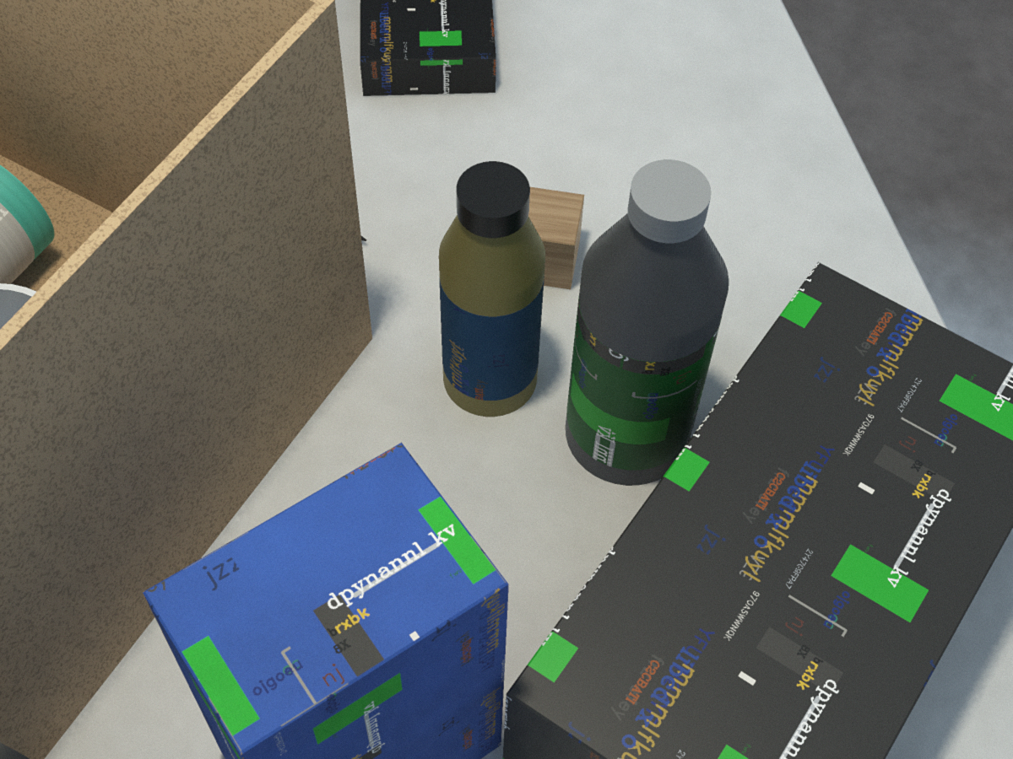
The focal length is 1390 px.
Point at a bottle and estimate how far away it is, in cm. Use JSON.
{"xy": [491, 293], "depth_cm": 58.6}
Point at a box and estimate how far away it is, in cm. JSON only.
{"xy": [346, 627], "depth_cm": 43.6}
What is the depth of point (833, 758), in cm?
49.5
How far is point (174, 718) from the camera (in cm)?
58.8
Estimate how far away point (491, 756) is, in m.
0.581
